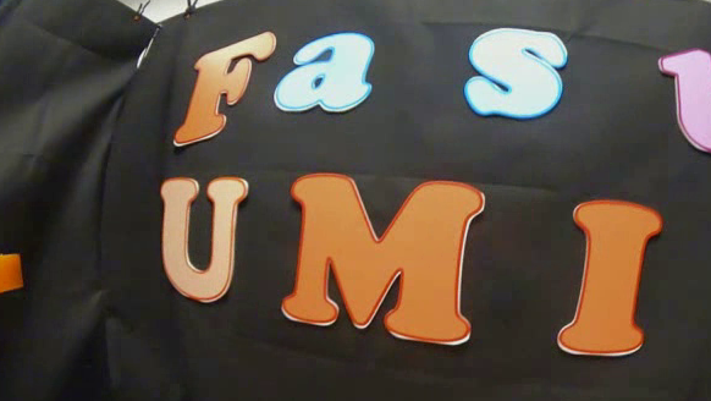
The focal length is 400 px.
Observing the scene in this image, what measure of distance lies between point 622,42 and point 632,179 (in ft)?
1.152

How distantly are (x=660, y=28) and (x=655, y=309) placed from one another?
0.695 m

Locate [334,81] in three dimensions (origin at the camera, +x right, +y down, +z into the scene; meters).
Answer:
(-0.060, -0.290, 0.816)

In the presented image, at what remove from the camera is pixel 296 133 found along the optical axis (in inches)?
32.04

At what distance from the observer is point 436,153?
2.267 feet

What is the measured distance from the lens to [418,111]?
0.724 m

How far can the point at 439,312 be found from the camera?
63.2cm

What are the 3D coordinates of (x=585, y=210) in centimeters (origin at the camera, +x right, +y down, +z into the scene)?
(38.6, 1.1, 58.2)

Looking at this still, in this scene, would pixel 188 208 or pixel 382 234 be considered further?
pixel 188 208

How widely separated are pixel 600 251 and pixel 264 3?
1109 mm

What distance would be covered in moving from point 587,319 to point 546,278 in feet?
0.366

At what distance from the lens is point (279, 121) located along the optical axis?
840 millimetres

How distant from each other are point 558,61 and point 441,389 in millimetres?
741

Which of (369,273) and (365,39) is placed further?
(365,39)

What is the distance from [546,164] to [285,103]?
56.7 cm

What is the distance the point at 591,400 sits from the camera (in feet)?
1.658

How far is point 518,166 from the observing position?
2.085ft

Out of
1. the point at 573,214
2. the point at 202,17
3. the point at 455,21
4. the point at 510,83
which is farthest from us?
the point at 202,17

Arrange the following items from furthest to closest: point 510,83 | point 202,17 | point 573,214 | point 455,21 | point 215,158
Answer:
point 202,17, point 215,158, point 455,21, point 510,83, point 573,214

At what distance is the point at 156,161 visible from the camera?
1003mm

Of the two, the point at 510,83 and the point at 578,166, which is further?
the point at 510,83

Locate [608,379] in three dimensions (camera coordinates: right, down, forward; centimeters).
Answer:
(42.4, 34.9, 50.3)

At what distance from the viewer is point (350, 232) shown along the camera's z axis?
71.2 cm
